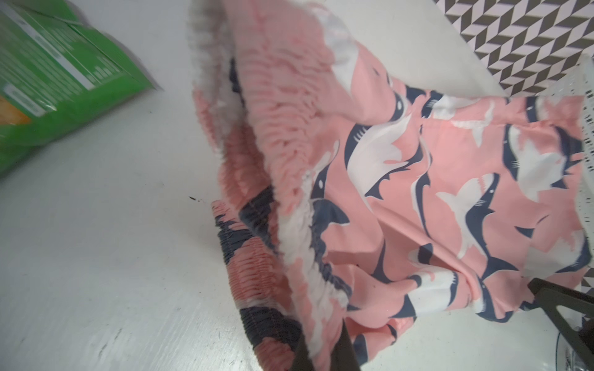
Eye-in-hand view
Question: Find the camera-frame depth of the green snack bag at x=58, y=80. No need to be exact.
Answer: Depth: 5in.

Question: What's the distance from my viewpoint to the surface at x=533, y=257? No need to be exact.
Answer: I'd say 12in.

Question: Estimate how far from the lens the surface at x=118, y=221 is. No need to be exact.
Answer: 6in, roughly.

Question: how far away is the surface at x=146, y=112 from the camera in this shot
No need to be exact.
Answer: It's roughly 6in from the lens.

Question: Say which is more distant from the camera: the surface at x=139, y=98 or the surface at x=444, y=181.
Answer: The surface at x=444, y=181 lies farther out.

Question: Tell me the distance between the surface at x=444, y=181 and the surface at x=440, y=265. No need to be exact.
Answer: ~4in

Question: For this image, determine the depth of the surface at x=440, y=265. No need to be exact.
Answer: I'd say 9in.

